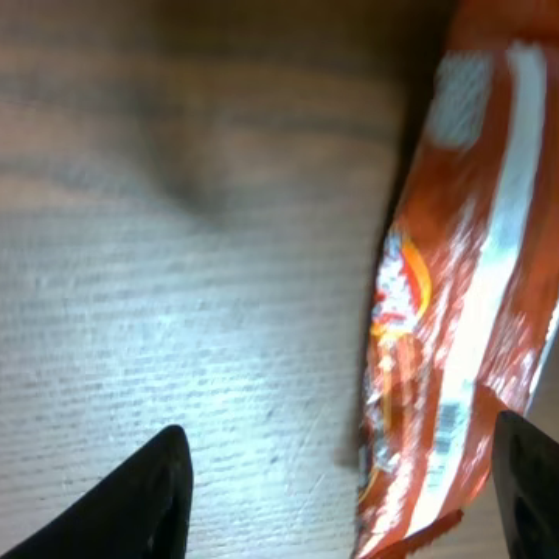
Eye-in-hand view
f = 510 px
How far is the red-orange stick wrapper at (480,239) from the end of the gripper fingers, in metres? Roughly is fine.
about 0.07 m
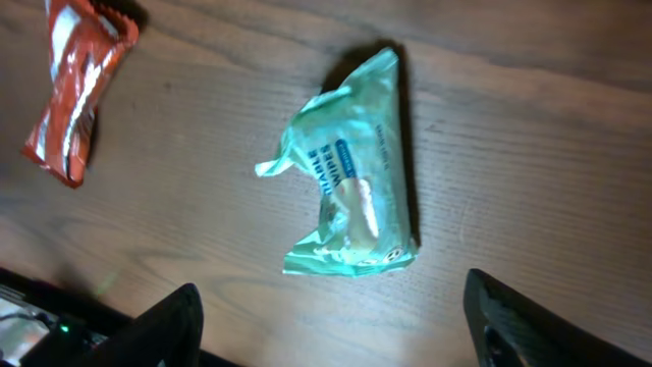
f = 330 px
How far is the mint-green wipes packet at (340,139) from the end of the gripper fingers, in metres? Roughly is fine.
about 0.07 m
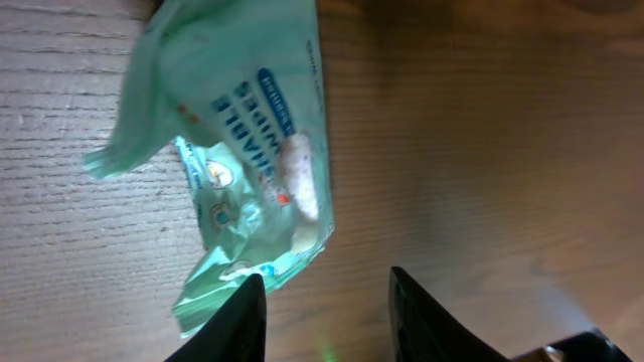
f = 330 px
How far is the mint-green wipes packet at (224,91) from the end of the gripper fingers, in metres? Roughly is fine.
about 0.06 m
